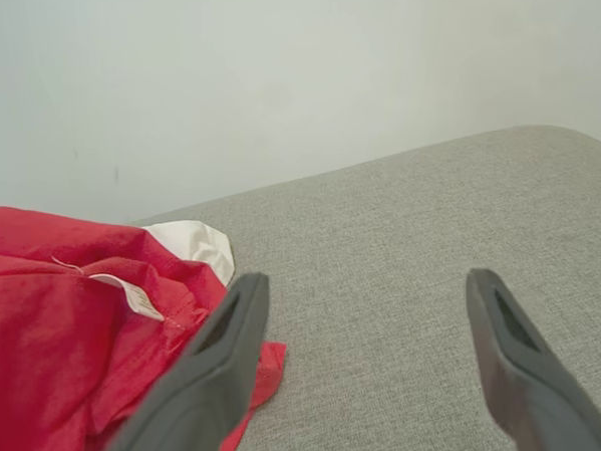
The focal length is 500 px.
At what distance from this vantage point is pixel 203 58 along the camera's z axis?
0.591 m

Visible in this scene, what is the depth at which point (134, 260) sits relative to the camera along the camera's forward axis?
26.6cm

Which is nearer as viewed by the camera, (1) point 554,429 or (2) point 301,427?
(1) point 554,429

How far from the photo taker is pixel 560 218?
311 mm

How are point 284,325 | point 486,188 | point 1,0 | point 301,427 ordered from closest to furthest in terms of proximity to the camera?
point 301,427 → point 284,325 → point 486,188 → point 1,0

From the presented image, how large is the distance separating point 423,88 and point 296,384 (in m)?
0.483

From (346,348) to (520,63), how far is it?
52.4cm

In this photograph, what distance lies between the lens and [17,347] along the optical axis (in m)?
0.212

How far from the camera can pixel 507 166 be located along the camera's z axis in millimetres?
402

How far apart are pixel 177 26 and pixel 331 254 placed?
1.237 feet

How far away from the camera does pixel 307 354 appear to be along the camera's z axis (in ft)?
0.839

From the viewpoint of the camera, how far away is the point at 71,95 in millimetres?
600

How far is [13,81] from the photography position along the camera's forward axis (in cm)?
59.0

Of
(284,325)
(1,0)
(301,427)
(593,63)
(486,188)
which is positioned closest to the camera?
(301,427)

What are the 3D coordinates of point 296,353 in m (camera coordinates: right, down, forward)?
(-0.002, 0.066, 0.259)

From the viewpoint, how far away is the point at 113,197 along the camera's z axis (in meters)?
0.656

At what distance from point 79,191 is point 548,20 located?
2.049 feet

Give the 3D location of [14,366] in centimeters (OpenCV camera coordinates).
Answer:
(-11.1, 5.5, 21.0)

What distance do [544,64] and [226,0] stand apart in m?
0.407

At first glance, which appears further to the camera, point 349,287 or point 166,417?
point 349,287

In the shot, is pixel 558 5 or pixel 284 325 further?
pixel 558 5

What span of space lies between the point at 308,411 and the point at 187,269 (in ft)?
0.326

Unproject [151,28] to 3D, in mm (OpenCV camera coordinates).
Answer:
(-162, -216, 575)
